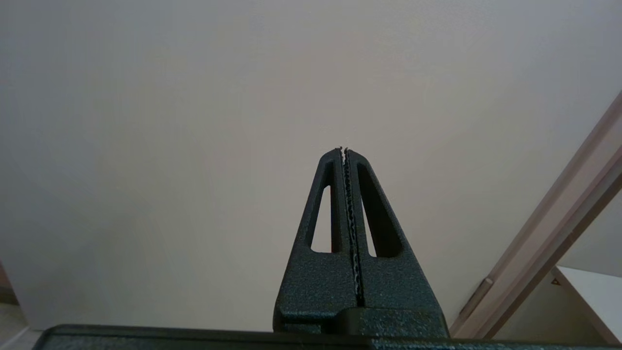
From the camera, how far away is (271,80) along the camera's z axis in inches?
16.51

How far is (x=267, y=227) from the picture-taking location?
559 mm

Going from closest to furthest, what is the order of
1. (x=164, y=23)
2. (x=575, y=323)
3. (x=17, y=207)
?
(x=164, y=23)
(x=17, y=207)
(x=575, y=323)

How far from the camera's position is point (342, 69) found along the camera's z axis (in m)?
0.414

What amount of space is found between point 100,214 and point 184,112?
25.9 centimetres

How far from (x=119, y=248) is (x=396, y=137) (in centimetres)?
53.1

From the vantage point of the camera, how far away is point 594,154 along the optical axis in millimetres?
481

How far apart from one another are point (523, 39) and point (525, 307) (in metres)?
0.542

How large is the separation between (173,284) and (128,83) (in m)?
0.404

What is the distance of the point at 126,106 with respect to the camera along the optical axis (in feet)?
1.422

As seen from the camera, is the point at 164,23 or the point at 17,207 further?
the point at 17,207

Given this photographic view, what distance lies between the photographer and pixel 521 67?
1.368 feet

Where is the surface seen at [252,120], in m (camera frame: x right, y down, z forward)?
(-0.086, -0.079, 0.449)

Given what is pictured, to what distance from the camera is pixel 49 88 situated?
42.1 cm

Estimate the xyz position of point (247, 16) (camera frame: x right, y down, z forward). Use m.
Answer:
(-0.079, -0.193, 0.378)

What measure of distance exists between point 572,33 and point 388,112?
0.806ft

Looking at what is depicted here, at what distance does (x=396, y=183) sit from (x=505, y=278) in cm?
33.8

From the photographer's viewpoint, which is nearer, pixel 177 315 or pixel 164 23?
pixel 164 23

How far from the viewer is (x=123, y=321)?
700 mm

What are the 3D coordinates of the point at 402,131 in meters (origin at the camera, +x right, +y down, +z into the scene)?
(0.133, -0.067, 0.465)

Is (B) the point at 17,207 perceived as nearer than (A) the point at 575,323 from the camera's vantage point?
Yes

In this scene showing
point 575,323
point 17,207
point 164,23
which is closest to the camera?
point 164,23

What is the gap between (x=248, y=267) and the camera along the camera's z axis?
2.007ft
